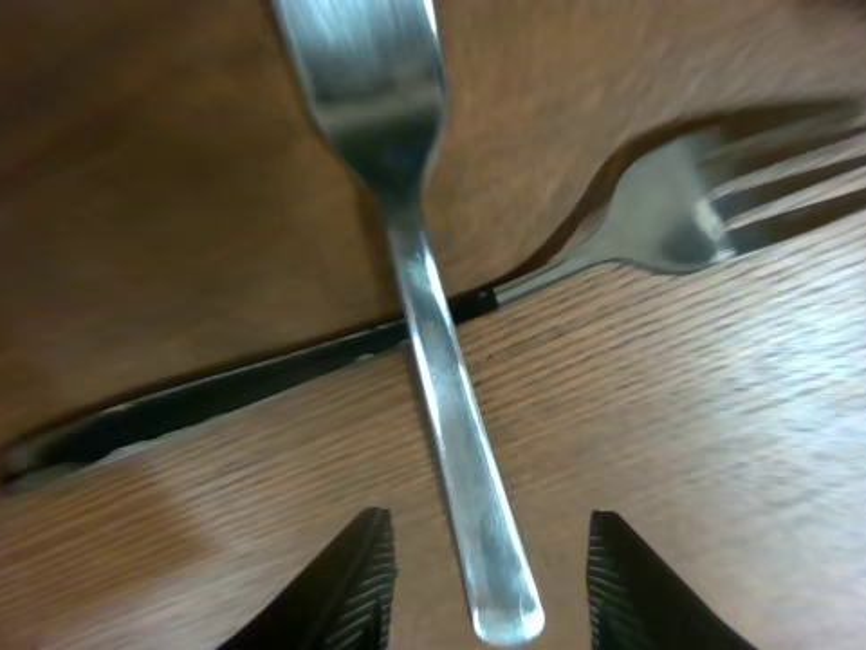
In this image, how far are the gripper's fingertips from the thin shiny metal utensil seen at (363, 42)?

about 87mm

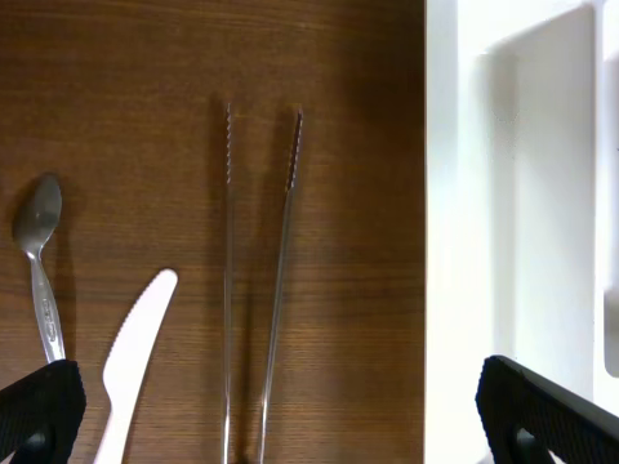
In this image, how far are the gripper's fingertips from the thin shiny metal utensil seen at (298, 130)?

about 180mm

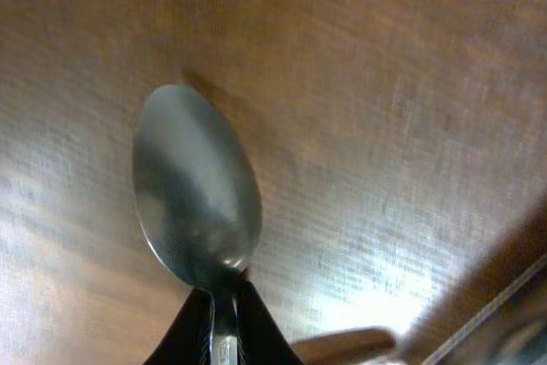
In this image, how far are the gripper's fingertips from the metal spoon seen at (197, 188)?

about 36mm

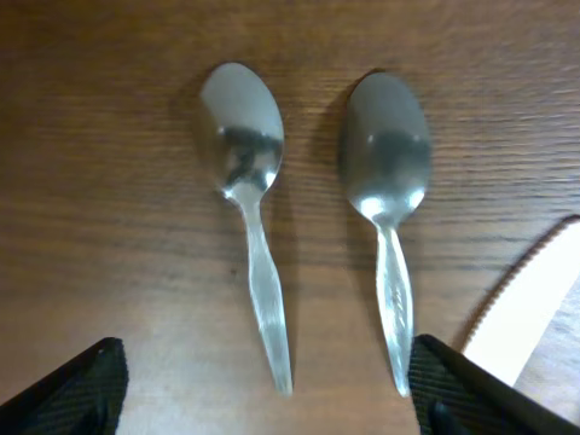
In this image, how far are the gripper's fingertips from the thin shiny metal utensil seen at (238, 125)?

about 69mm

